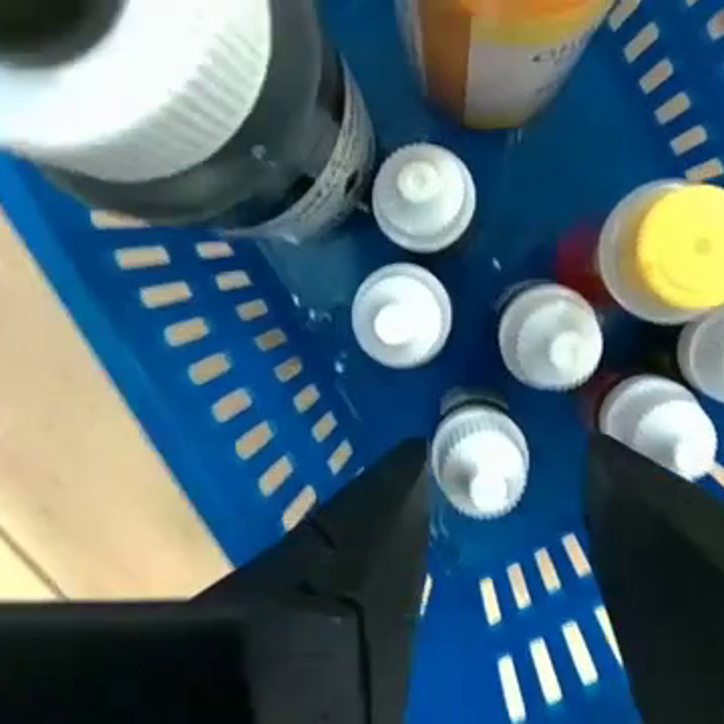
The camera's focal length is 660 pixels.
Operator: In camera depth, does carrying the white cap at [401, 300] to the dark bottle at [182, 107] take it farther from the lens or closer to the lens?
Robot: closer
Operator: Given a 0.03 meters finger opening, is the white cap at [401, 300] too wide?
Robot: no
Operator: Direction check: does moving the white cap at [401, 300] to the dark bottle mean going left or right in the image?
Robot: left
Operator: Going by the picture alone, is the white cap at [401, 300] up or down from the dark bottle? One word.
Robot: down
